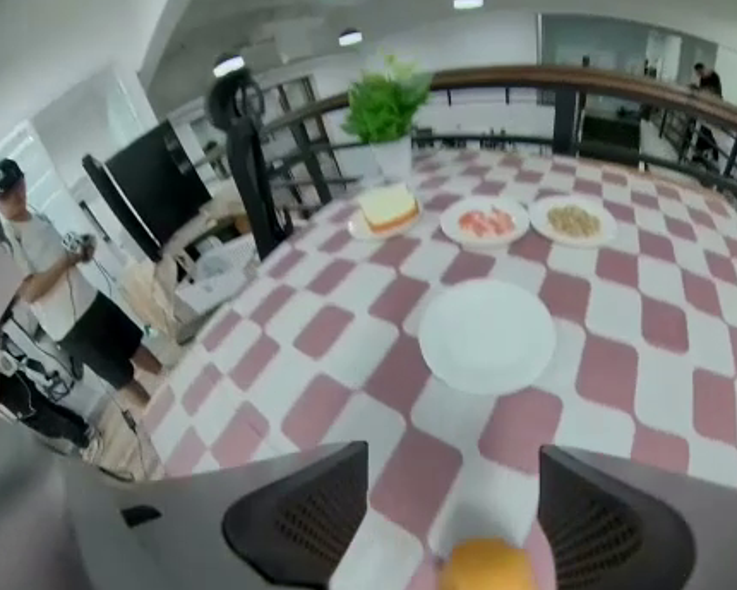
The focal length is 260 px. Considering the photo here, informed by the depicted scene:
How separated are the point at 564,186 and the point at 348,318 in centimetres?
52.3

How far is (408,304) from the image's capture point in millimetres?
347

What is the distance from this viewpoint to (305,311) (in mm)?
412

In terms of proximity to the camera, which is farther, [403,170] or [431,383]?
[403,170]

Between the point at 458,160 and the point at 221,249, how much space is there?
0.97 m

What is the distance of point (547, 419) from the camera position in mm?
182

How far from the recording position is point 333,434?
0.26 m

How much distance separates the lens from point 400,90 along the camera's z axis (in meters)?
0.47

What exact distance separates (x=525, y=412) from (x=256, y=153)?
3.625 feet

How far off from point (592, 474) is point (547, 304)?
0.915 ft

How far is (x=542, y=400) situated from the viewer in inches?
7.73

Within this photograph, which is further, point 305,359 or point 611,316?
point 305,359

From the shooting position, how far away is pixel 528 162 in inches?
22.01

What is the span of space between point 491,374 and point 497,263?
182 millimetres

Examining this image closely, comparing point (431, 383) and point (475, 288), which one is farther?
point (475, 288)

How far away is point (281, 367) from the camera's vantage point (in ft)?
1.15

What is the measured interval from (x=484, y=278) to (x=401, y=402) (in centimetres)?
20.1

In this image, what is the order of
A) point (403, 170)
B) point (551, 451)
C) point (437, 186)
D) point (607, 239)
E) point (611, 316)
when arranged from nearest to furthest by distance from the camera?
point (551, 451) < point (611, 316) < point (607, 239) < point (437, 186) < point (403, 170)

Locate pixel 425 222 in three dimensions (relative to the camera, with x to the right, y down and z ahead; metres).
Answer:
(0.104, -0.140, 0.476)

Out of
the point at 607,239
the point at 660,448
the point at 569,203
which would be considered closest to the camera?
the point at 660,448

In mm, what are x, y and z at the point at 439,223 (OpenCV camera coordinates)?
(126, -134, 460)

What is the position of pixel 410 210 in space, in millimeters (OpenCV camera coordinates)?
(72, -158, 467)

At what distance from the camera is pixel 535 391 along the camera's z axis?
0.20 meters
